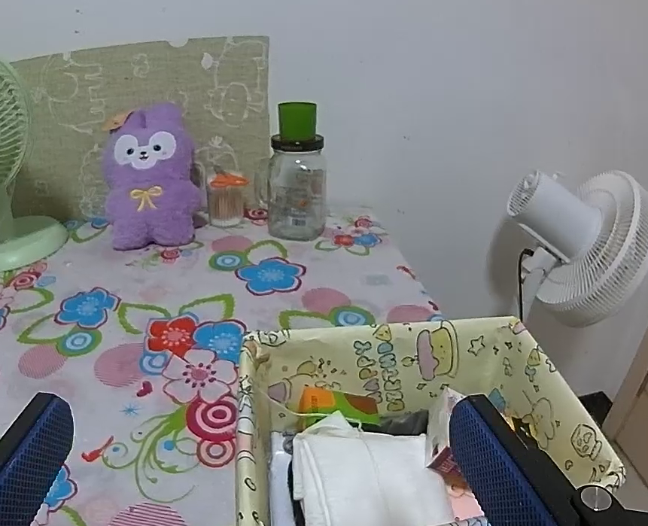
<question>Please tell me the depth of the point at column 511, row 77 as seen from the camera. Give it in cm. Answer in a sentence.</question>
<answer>The distance from the camera to the point at column 511, row 77 comes out to 75.3 cm.</answer>
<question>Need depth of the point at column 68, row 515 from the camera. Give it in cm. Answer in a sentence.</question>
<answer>The point at column 68, row 515 is at a depth of 24.5 cm.</answer>
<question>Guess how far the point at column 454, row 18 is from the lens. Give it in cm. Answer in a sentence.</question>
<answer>In this image, the depth of the point at column 454, row 18 is roughly 69.1 cm.</answer>
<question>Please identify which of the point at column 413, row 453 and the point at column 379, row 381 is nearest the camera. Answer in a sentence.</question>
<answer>Weighing the point at column 413, row 453 against the point at column 379, row 381 for camera distance, the nearer is the point at column 413, row 453.</answer>
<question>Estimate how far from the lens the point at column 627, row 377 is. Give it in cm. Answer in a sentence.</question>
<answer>The distance between the lens and the point at column 627, row 377 is 114.9 cm.</answer>
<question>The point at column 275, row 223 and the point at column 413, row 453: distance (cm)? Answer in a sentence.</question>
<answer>Between the point at column 275, row 223 and the point at column 413, row 453, the distance is 46.2 cm.</answer>
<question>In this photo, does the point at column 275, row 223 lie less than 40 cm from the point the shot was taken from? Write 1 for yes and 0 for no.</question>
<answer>0</answer>
